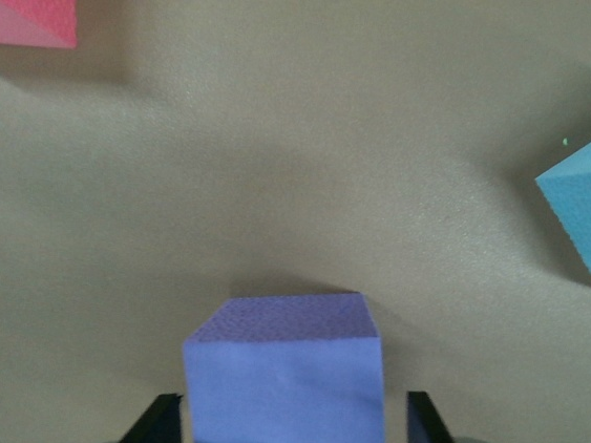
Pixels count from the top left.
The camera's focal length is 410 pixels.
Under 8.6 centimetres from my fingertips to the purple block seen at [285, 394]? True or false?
True

